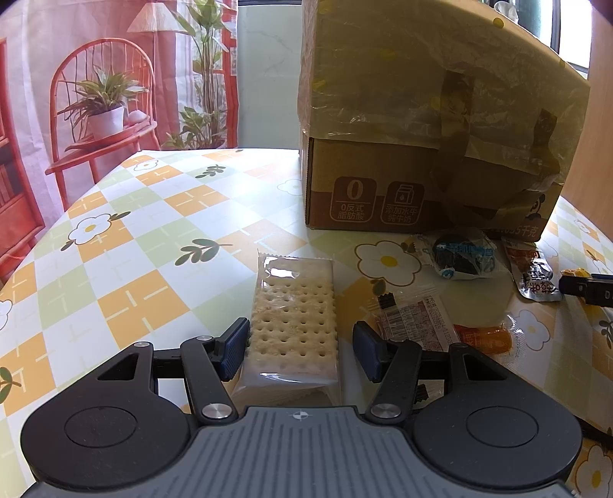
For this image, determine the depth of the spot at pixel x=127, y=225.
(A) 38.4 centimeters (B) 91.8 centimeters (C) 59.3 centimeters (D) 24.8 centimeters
(D)
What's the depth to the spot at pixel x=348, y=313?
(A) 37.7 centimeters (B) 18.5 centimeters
(B)
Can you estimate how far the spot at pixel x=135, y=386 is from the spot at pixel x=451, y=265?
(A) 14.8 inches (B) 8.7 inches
(B)
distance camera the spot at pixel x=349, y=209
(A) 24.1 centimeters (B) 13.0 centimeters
(A)
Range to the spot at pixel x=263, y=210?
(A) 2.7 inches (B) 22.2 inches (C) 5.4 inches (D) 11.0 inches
(D)
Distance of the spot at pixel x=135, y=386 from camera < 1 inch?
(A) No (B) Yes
(A)
